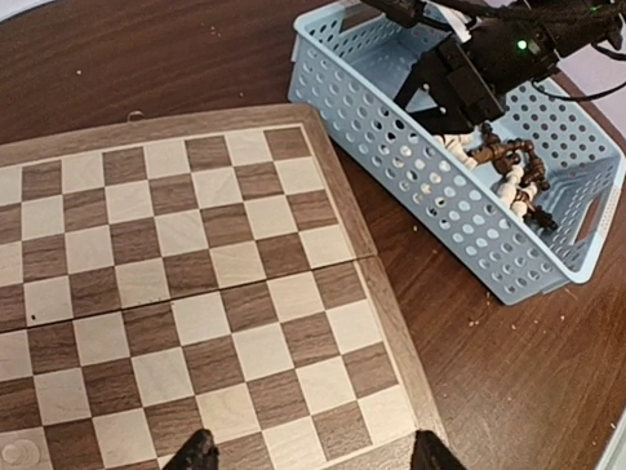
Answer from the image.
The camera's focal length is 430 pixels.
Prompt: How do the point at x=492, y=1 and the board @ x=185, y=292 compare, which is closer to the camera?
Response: board @ x=185, y=292

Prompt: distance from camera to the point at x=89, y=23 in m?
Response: 0.370

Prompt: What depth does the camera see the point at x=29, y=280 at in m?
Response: 0.229

